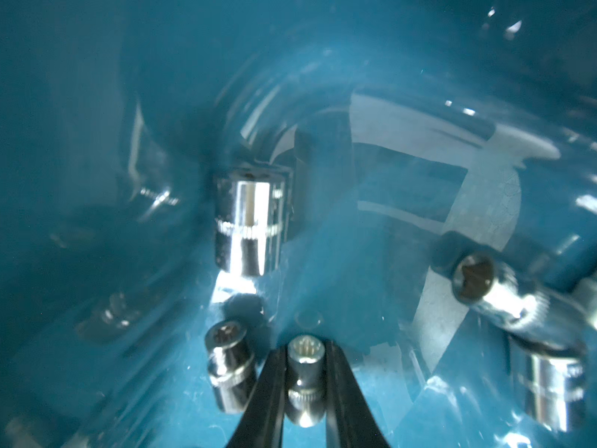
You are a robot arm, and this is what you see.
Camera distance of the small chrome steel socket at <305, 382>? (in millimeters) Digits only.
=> 84
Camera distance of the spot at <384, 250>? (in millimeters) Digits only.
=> 83
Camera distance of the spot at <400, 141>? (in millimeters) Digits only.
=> 74
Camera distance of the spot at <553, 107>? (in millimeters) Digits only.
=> 67
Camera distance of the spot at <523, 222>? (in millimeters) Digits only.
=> 77
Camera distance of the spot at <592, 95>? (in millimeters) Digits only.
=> 65
